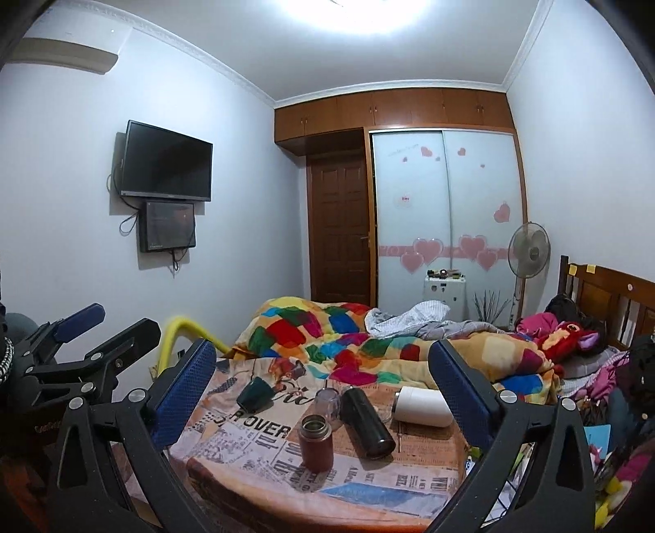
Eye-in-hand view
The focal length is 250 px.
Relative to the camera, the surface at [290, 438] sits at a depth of 0.473 metres.
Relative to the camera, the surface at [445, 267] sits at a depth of 2.157 metres.
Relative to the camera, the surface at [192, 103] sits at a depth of 1.406 metres.
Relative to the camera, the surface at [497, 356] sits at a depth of 0.673 metres.
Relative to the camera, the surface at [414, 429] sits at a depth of 0.458 metres.
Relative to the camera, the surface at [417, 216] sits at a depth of 2.208 metres.
